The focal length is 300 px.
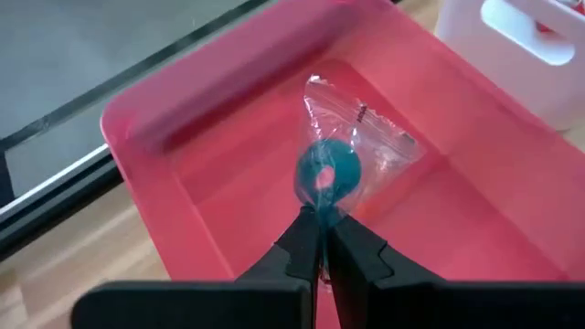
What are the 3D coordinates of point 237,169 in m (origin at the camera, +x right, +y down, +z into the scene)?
(-0.043, 0.002, 0.220)

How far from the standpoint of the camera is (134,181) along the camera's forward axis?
0.15 m

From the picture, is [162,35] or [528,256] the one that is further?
[162,35]

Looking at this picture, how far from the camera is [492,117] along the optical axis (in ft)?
0.52

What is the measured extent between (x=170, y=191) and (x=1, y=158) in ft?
5.37

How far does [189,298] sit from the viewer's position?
3.5 centimetres

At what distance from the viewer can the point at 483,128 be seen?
0.555 feet

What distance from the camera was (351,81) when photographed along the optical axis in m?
0.24

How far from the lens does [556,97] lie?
18.1cm

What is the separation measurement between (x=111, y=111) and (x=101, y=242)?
10.0 cm

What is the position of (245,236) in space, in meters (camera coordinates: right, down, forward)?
(-0.034, 0.047, 0.201)

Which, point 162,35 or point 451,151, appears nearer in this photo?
point 451,151

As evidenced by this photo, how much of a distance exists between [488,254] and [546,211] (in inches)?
1.59

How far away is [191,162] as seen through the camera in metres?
0.23

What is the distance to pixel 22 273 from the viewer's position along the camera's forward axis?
207mm

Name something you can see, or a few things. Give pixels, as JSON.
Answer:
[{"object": "small round teal sweet", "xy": [326, 173]}]

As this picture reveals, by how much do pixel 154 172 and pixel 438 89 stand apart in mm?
188

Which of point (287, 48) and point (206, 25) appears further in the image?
point (206, 25)
